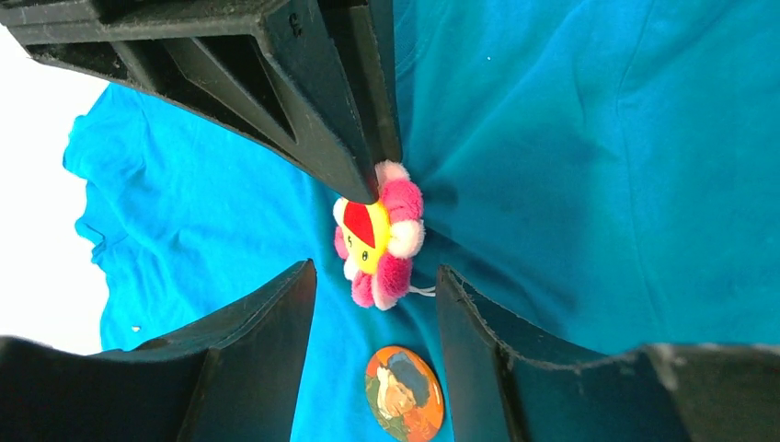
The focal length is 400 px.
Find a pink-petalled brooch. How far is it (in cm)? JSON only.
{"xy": [380, 232], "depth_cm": 15.4}
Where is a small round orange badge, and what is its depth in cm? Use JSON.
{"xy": [405, 395], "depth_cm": 17.5}
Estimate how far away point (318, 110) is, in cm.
11.0
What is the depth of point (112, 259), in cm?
33.1
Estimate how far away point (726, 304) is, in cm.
12.0
